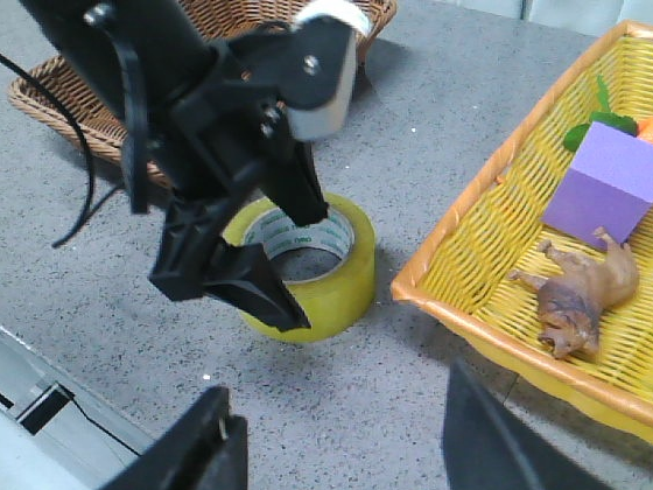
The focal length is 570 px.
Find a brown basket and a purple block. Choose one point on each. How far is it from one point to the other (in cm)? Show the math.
Brown basket: at (231, 23), depth ≈ 70.0 cm
Purple block: at (609, 187), depth ≈ 39.4 cm
Difference across the image ≈ 39.2 cm
Depth difference = 70.0 - 39.4 = 30.6 cm
Straight-line distance = √(difference across the image² + depth difference²) = √(39.2² + 30.6²) = 49.7 cm
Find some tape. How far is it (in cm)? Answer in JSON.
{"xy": [335, 298], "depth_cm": 38.1}
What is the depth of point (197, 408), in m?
0.10
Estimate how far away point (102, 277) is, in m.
0.46
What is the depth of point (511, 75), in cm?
62.2
